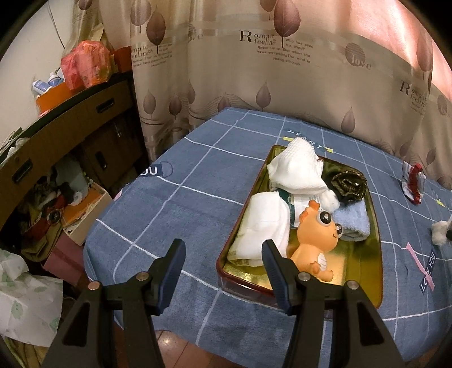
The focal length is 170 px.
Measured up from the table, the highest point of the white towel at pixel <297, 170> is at 79 millimetres.
